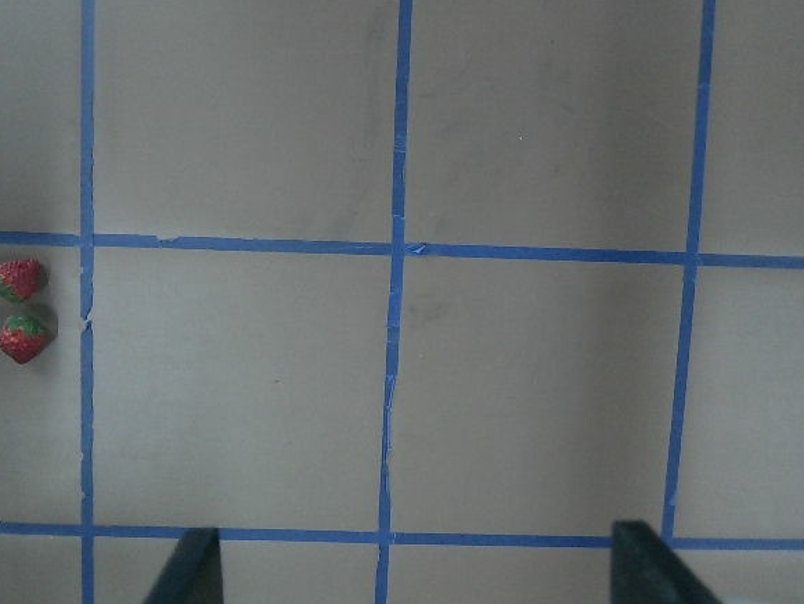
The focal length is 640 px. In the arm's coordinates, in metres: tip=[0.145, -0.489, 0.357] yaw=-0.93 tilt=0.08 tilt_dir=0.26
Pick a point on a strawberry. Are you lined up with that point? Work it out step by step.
Strawberry: at (24, 337)
Going straight down, the gripper lands at: (370, 367)
Gap right in the image ≈ -0.259 m
Gap up in the image ≈ 0.034 m
Image right, in the arm's axes = (cos(yaw), sin(yaw)) = (cos(-0.93), sin(-0.93)) = (0.598, -0.802)
Image up, in the arm's axes = (-sin(yaw), cos(yaw)) = (0.802, 0.598)
Move = gap right × image right + gap up × image up = -0.259 × (0.598, -0.802) + 0.034 × (0.802, 0.598) = (-0.128, 0.228) m
Goal = tip + move = (0.145, -0.489) + (-0.128, 0.228) = (0.017, -0.261) m
Length of the move = √((-0.128)² + 0.228²) = 0.261 m
Lined up (within 0.02 m)? 0.261 ≥ 0.02, so no
